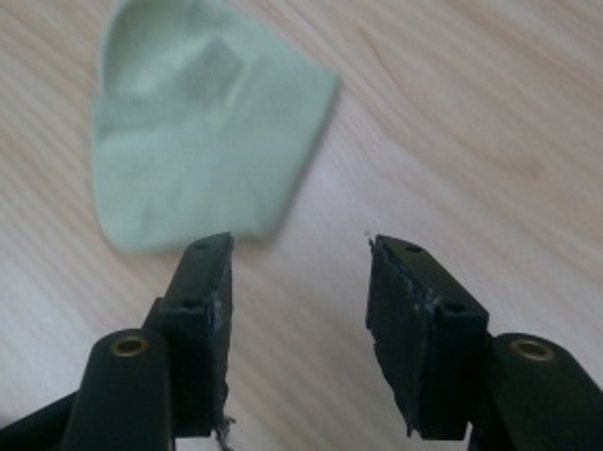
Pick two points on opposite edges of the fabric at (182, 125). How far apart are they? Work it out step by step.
True size ~ 9.2 cm
Edges: (93, 125), (323, 125)
Size in the image = 323 - 93 = 230 px
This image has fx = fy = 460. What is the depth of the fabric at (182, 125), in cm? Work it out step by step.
Depth = focal length * true size / size in the image = 460 * 9.2 / 230 = 18.4 cm
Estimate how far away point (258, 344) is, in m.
0.169
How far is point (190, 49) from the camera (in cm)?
19.5
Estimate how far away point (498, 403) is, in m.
0.064
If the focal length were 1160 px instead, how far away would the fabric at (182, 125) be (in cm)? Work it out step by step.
Depth = focal length * true size / size in the image = 1160 * 9.2 / 230 = 46.4 cm
